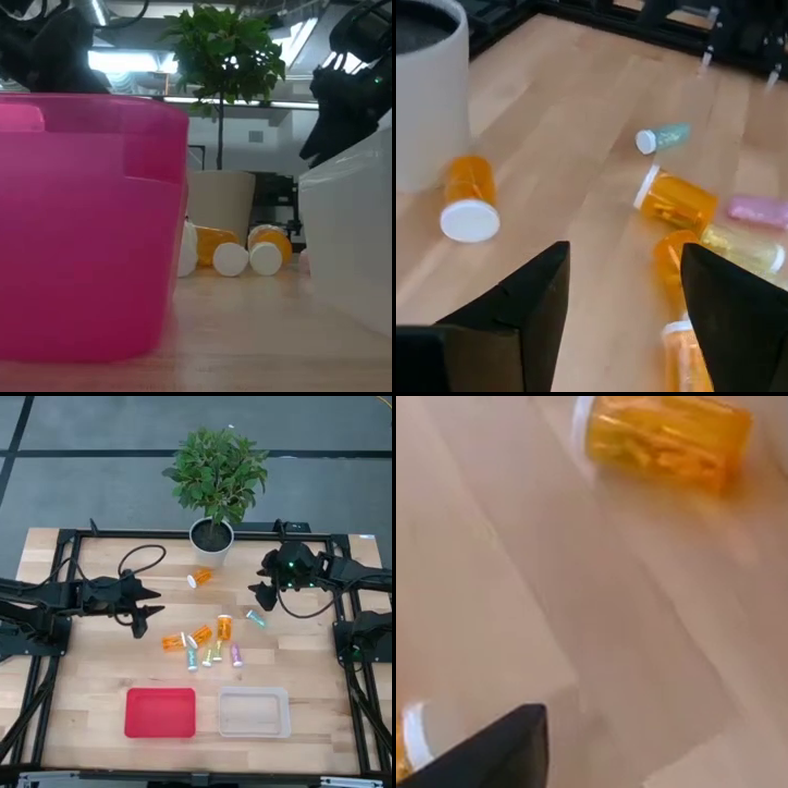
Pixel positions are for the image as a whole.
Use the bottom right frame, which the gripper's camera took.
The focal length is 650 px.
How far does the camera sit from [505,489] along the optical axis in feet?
1.033

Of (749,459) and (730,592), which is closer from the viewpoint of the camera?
(730,592)

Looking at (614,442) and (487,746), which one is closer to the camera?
(487,746)

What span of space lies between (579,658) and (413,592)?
0.086m

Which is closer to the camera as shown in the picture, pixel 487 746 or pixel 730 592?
pixel 487 746

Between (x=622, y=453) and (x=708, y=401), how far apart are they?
4.3cm

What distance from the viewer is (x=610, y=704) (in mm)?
254

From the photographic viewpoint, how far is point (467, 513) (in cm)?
31.4

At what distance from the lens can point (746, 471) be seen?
0.288 meters

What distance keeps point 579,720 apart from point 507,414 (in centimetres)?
16.6

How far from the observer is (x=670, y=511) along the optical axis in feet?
0.944

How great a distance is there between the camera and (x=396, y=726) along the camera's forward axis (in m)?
0.230

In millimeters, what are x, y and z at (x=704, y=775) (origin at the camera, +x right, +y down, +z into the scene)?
(42, 67, 232)

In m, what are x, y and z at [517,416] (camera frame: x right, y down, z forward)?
(-0.036, -0.087, 0.335)

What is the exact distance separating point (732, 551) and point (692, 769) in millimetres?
93

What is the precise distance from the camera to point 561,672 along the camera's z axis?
265 mm

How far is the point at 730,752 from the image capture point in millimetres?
234
